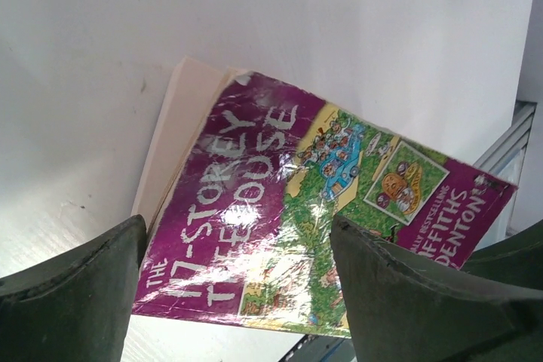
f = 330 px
Depth-wise, along the approach, the purple book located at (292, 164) lies in front of the fingers by two centimetres.
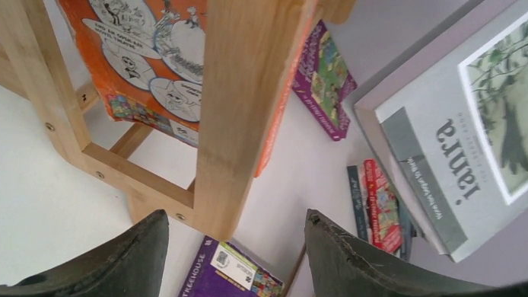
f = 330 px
Depth-wise, along the approach, the orange book located at (138, 31) lies in front of the fingers by eight centimetres.
